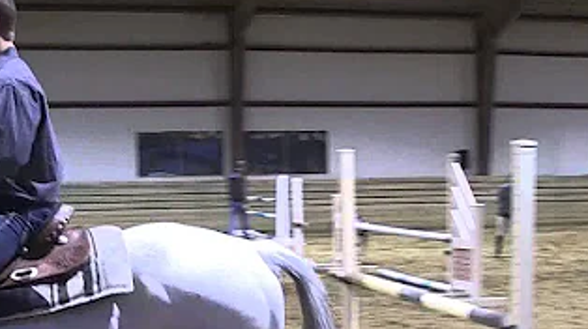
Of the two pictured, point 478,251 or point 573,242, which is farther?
point 573,242

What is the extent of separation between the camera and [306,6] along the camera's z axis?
20088 mm

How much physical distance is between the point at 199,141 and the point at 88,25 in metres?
3.26

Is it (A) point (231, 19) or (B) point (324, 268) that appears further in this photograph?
(A) point (231, 19)

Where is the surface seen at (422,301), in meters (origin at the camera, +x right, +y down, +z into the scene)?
(0.69, 0.76, 5.26)

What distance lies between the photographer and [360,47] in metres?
20.6

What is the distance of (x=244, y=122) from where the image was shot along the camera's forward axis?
1953 centimetres

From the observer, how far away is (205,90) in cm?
1940

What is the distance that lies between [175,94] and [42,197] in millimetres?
16415

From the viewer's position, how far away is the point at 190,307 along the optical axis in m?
3.18

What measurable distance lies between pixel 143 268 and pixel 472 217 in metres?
2.29

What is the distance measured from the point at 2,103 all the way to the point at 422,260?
11.1m

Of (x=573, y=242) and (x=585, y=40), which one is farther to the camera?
(x=585, y=40)

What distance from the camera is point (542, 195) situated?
67.7 feet

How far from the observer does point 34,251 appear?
3024 mm

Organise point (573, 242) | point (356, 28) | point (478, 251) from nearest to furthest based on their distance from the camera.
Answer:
point (478, 251)
point (573, 242)
point (356, 28)

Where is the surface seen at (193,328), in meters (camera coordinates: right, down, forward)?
(-0.34, 0.56, 3.17)

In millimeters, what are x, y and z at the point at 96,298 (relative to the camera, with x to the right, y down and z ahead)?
(-652, 443, 3029)

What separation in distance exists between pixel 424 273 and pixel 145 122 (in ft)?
28.9

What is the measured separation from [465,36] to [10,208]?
19.4 m

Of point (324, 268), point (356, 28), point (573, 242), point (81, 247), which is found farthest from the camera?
point (356, 28)

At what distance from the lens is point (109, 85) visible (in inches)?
741

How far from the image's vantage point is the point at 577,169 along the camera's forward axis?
22.2m
